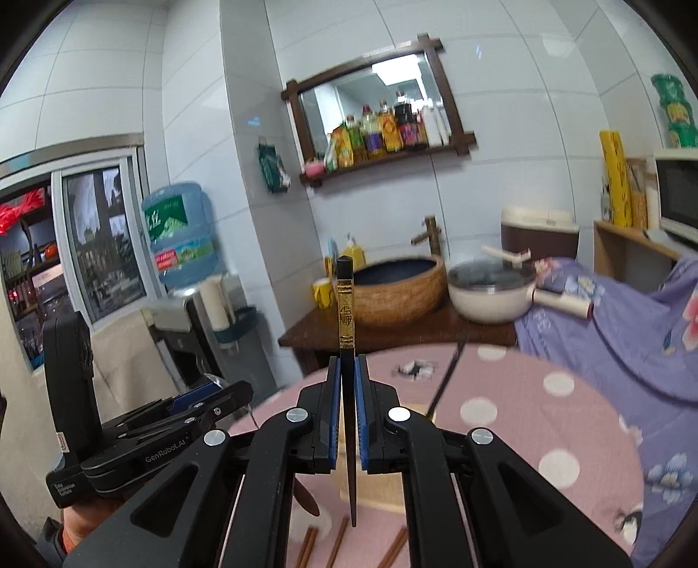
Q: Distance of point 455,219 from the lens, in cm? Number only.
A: 99.8
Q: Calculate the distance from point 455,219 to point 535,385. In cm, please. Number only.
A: 76.1
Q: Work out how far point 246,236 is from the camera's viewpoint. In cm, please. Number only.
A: 91.7
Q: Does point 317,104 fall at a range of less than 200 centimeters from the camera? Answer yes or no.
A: yes
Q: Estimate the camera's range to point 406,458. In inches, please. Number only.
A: 2.5
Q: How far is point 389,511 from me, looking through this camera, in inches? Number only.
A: 10.8
